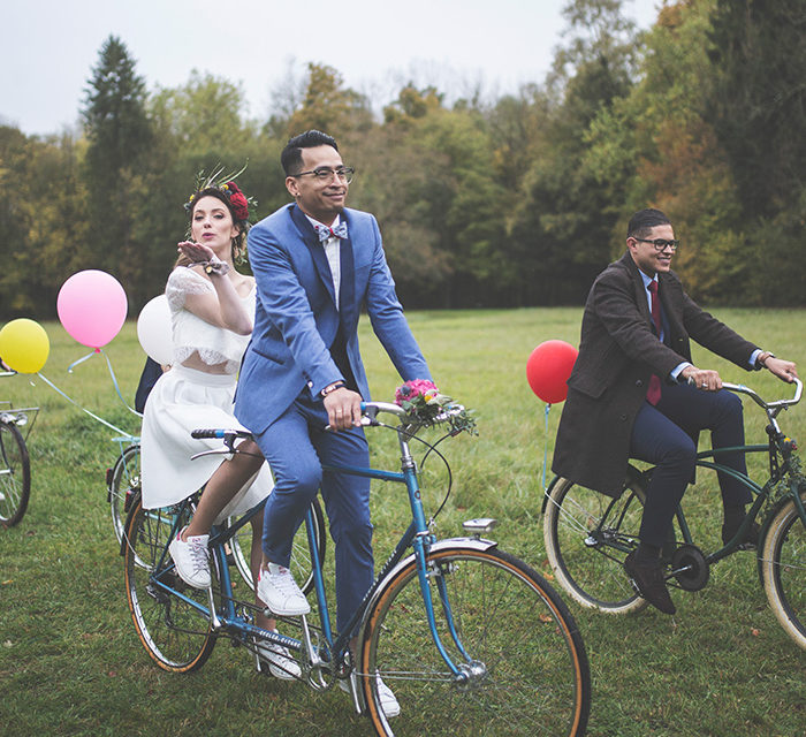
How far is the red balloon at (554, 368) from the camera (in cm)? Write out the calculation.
Edge pixels: (551, 339), (551, 404)
Physical size ≈ 36.9 cm
Size in the image = 404 − 339 = 65 px
Focal length ≈ 810 px
Depth = focal length × physical size / size in the image = 810 × 36.9 / 65 = 459.8 cm
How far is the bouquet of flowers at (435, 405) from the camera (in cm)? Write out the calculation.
Edge pixels: (394, 402), (472, 415)
Physical size ≈ 26.1 cm
Size in the image = √((472 − 394)² + (415 − 402)²) = 79 px
Depth = focal length × physical size / size in the image = 810 × 26.1 / 79 = 267.6 cm
